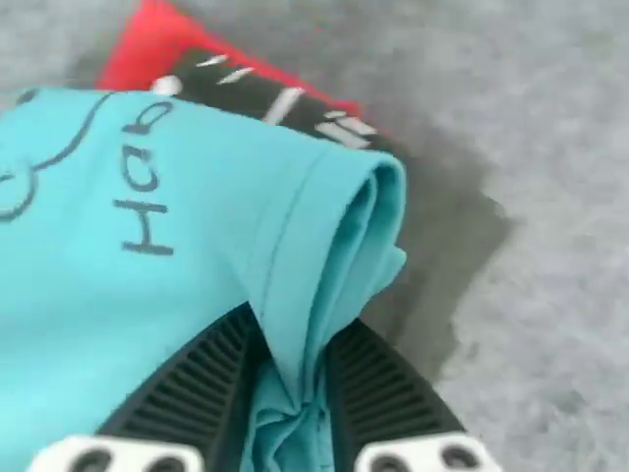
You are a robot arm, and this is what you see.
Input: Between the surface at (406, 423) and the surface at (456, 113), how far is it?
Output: ~18.7 centimeters
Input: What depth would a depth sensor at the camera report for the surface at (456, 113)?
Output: About 23.3 centimeters from the camera.
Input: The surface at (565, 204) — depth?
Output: The surface at (565, 204) sits about 23.9 centimeters away.
